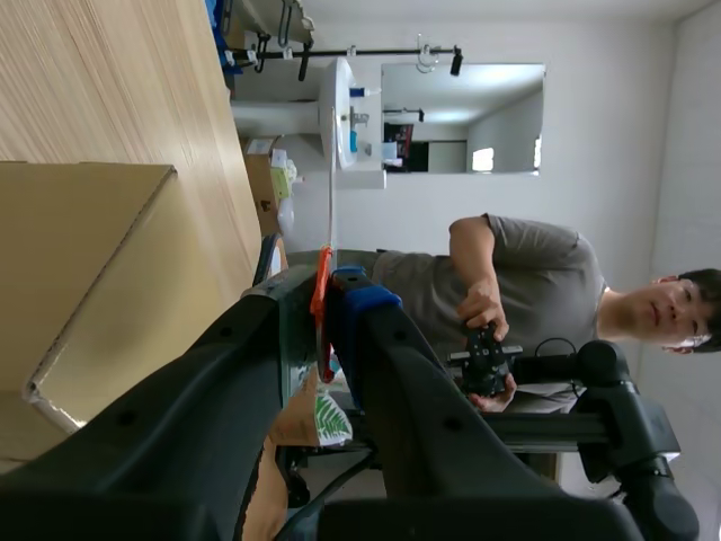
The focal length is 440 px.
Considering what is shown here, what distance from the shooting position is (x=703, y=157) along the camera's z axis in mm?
2098

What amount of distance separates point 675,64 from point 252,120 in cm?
221.7

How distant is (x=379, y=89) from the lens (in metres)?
2.426

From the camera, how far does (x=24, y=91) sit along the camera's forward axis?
0.220m

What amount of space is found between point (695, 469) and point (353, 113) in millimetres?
2538

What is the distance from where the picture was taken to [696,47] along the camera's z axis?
2.136 meters

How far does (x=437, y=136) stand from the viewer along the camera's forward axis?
8.744ft

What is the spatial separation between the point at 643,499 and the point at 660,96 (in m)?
2.321

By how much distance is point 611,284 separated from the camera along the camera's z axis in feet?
8.372

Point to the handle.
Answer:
(321, 283)

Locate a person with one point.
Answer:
[507, 283]

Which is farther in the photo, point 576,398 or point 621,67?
point 621,67

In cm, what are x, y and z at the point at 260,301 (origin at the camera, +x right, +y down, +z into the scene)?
(-2.4, 0.7, 9.8)

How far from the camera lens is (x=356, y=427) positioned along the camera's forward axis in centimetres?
87.5

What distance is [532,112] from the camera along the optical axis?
2474 mm

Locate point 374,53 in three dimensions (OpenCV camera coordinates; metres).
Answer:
(0.028, -0.834, 1.702)

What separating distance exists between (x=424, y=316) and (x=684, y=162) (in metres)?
2.053

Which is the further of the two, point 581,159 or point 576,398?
point 581,159

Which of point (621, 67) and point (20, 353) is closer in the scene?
point (20, 353)
